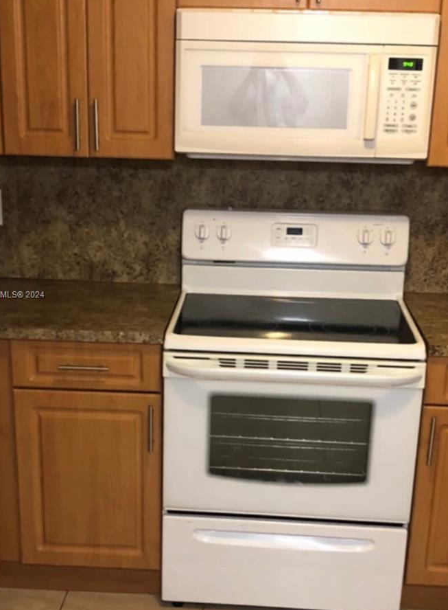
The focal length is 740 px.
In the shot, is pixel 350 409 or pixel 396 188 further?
pixel 396 188

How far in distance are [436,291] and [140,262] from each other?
1000 millimetres

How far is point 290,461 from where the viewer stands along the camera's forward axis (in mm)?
2071

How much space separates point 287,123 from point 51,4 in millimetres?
732

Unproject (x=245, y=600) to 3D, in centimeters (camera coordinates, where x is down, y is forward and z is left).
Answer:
(87, 217, -6)

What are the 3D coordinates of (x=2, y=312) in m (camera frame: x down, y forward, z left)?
(0.02, 2.13, 0.64)

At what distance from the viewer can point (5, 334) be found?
2.01 meters

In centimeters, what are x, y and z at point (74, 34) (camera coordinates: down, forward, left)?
(-76, 204, 42)

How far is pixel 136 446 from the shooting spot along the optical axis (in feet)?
6.87

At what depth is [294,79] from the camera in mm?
2001

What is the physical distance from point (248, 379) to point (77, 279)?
83 cm

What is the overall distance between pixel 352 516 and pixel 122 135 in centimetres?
127

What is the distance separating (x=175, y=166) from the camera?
241cm

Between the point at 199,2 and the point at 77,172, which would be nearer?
the point at 199,2

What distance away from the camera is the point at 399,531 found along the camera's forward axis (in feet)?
6.84

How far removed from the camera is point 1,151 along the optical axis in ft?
7.05

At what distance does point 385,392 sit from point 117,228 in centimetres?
106

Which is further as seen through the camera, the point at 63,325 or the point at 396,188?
the point at 396,188

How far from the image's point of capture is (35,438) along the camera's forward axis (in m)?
2.10

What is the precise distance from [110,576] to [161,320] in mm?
818

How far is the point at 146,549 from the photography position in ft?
7.17
